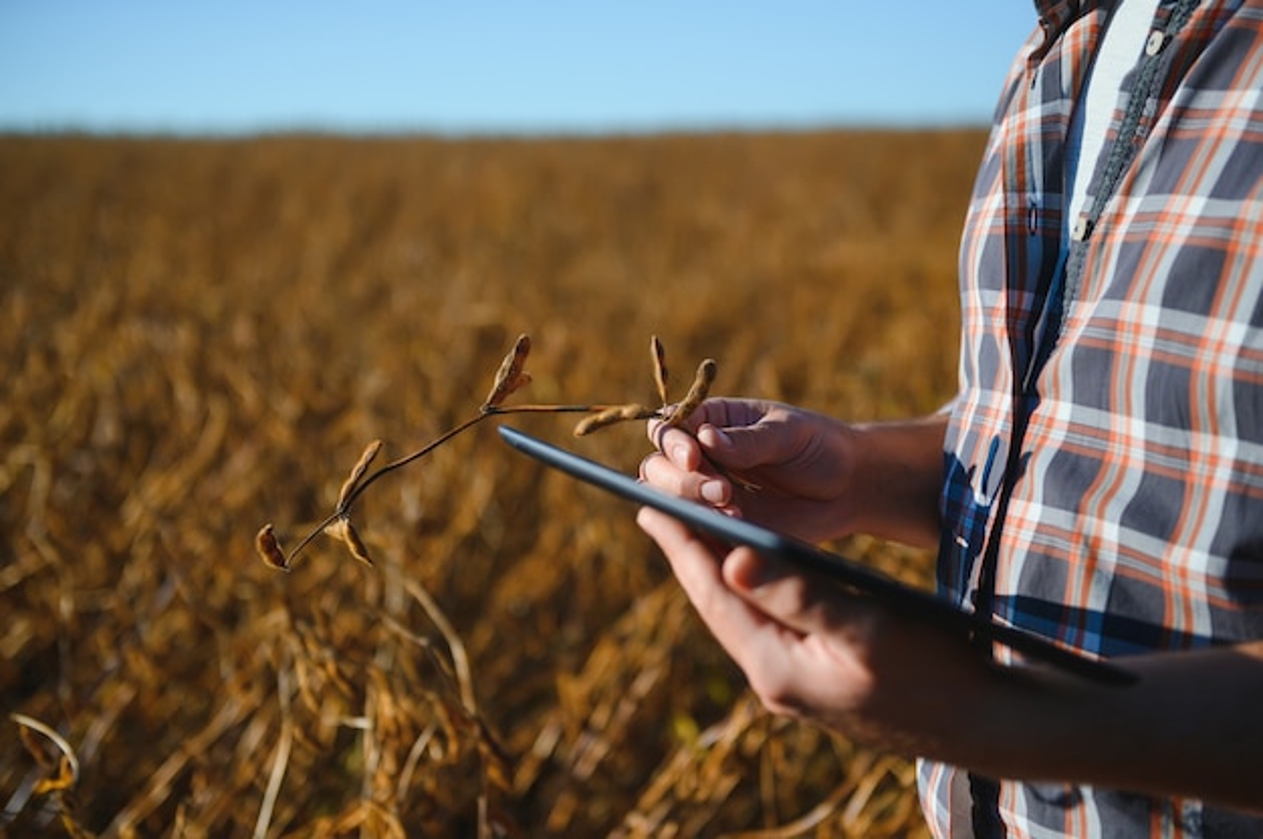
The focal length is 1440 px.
Q: How long is the digital tablet @ (816, 559) (m)? Digits only.
A: 0.226
